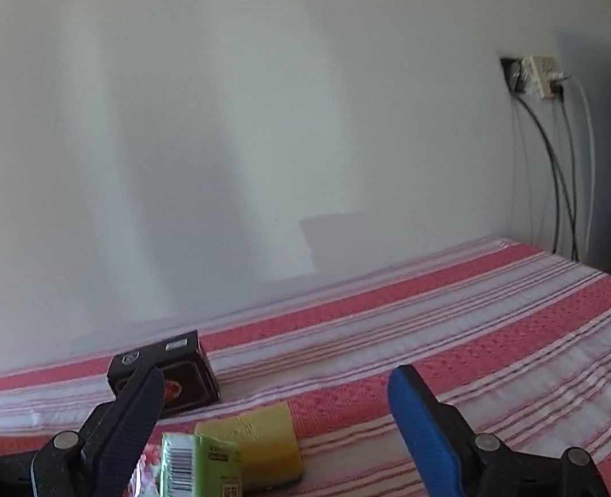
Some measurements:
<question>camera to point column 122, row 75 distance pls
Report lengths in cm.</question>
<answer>38.4 centimeters</answer>
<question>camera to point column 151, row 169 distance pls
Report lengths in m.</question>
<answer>0.421 meters</answer>
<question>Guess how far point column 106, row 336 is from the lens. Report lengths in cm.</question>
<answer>45.1 centimeters</answer>
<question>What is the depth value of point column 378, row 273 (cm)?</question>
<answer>49.9 centimeters</answer>
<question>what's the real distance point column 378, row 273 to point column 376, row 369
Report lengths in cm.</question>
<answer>23.5 centimeters</answer>
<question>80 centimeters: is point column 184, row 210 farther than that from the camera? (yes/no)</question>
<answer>No</answer>
